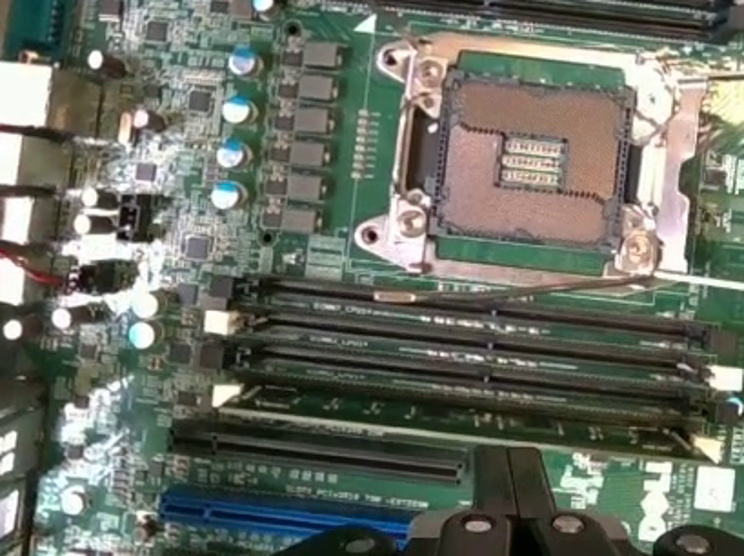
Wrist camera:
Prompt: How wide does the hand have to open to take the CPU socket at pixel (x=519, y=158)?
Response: about 5.8 centimeters

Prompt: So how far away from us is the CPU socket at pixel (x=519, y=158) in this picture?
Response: about 22.5 centimeters

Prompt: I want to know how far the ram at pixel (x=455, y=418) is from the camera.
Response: about 20.9 centimeters

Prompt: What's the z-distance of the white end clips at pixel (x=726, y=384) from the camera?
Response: about 20.5 centimeters

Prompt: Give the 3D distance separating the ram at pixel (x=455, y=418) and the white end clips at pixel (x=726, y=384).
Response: about 7.9 centimeters

